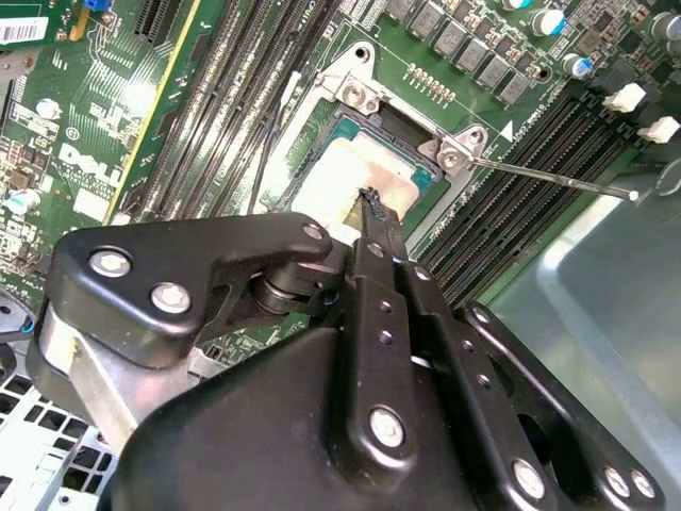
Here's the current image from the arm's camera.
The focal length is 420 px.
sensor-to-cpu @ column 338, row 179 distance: 173 mm
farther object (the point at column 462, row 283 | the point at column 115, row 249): the point at column 462, row 283
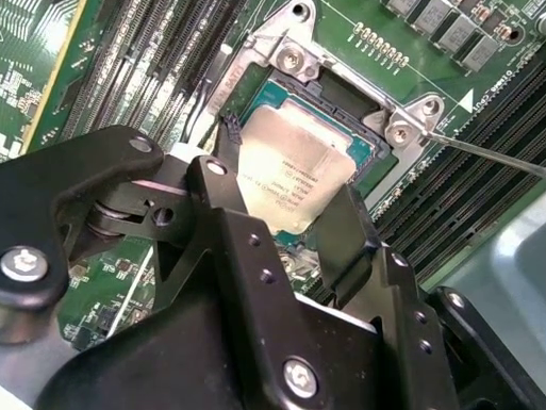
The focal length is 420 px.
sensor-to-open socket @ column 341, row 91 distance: 145 mm
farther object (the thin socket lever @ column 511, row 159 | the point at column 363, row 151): the point at column 363, row 151
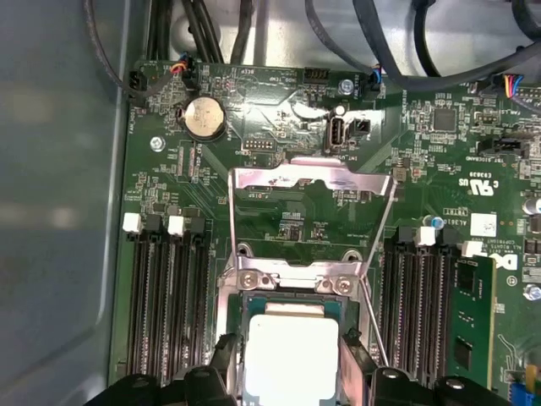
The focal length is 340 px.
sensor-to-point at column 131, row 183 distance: 171 mm
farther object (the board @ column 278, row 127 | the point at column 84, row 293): the board @ column 278, row 127
